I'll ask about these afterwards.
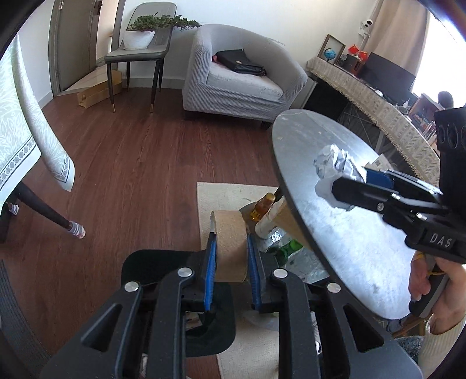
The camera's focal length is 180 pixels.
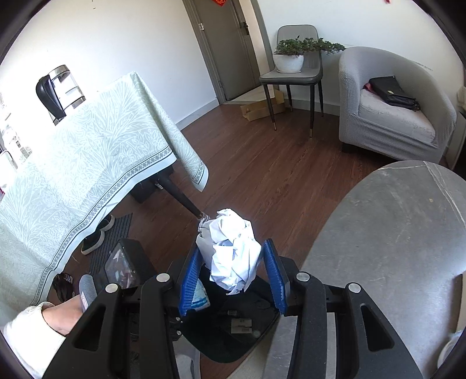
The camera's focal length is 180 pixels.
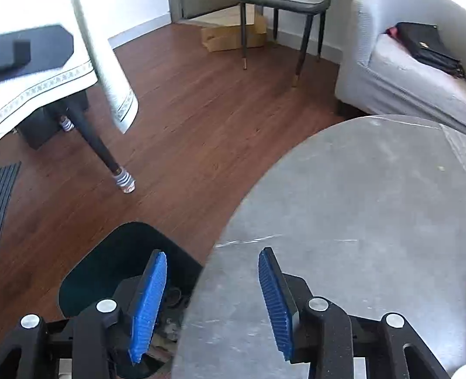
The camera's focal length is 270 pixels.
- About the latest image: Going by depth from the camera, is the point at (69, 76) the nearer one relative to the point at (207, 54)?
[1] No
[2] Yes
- 2
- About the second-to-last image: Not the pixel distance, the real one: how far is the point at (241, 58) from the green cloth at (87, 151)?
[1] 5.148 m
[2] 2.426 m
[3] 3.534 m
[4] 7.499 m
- 2
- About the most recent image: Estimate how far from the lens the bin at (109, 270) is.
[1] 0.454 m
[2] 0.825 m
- 1
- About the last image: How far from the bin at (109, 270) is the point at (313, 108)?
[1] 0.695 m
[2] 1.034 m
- 2
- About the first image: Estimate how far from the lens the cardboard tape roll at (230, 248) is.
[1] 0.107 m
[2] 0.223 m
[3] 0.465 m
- 1
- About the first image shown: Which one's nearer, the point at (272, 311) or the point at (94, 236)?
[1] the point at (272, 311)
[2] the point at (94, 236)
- 1
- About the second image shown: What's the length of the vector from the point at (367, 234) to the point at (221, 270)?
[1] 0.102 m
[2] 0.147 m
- 2
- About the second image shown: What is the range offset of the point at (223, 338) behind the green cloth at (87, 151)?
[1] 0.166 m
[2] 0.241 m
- 1
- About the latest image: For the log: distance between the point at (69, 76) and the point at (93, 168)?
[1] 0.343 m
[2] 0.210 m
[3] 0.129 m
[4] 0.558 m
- 4
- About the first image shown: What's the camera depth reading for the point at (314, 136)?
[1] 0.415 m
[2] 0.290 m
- 2
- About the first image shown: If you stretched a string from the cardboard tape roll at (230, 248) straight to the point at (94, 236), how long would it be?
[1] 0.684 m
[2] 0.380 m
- 1
